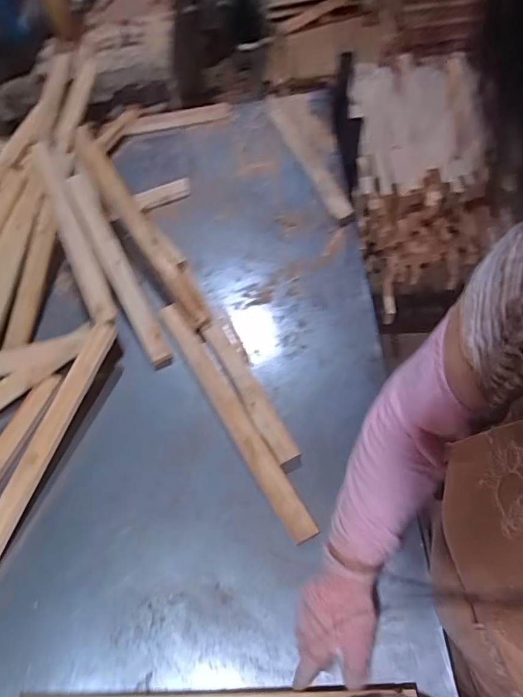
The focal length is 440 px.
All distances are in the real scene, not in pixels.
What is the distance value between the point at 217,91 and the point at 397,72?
5.205ft

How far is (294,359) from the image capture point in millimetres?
751

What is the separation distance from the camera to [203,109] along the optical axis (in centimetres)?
112.4

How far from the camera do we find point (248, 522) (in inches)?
23.57

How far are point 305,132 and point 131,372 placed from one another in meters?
0.69

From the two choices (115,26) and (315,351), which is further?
(115,26)

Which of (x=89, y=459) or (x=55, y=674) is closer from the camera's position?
(x=55, y=674)

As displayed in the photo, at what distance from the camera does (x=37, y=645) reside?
51.2cm

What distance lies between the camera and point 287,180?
99.4 cm

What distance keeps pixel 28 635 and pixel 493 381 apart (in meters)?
0.64

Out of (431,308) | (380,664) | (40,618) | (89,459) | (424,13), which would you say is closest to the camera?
(380,664)

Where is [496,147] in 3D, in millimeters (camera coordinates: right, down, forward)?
(444, -363, 946)

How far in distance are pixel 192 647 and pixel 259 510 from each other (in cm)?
20.0

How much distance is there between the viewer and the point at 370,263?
108.1cm

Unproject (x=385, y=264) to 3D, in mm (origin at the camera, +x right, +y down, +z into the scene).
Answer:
(276, -172, 1059)

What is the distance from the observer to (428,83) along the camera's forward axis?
120.4 cm

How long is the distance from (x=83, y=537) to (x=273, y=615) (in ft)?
0.97

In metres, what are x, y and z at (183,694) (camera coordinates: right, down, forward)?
(-0.093, 0.417, 0.459)

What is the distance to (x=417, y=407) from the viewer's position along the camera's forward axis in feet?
1.25

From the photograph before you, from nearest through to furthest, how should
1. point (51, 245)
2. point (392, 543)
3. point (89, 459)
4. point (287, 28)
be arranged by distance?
point (392, 543), point (89, 459), point (51, 245), point (287, 28)

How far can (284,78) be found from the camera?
193.5 cm

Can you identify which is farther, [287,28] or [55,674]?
[287,28]

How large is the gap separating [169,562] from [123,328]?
405 mm
